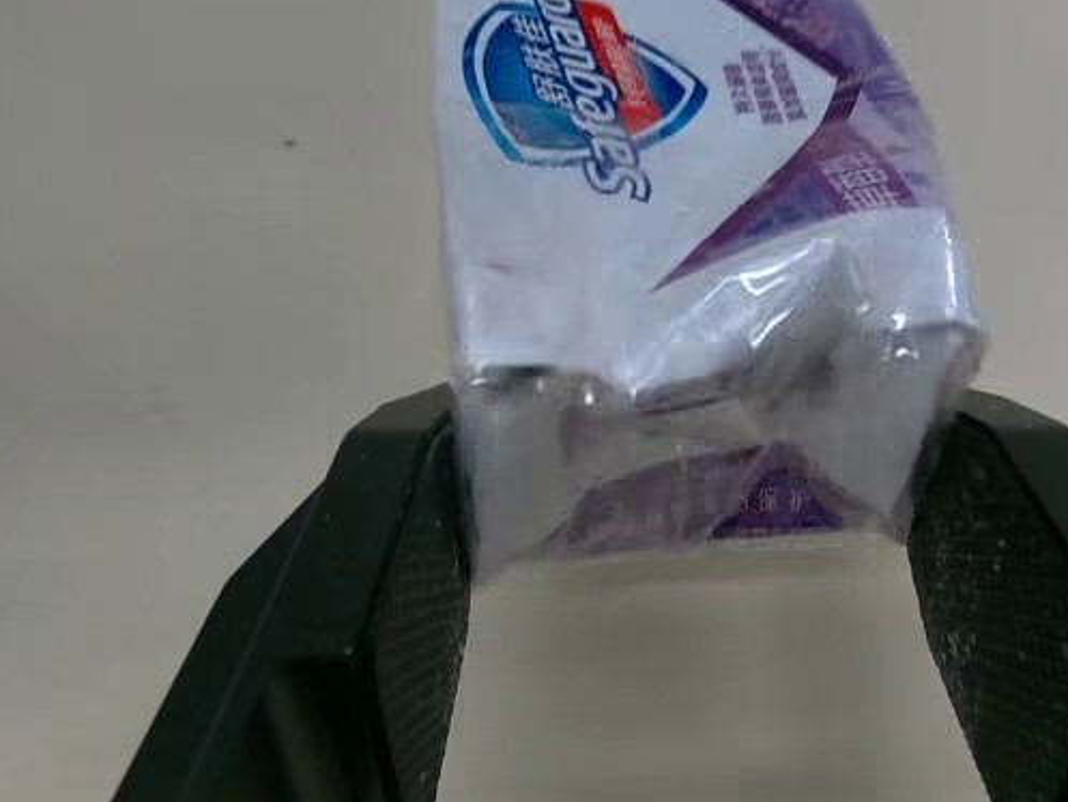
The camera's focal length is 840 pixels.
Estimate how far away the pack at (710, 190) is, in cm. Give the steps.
Real size ≈ 5.3 cm
Endpoints: (444, 213), (941, 172)
Size in the image = sqrt((941 - 444)^2 + (213 - 172)^2) = 499 px
Depth = focal length * real size / size in the image = 840 * 5.3 / 499 = 8.9 cm
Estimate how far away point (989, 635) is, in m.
0.08
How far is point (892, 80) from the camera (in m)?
0.10
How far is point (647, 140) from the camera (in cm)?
9.2
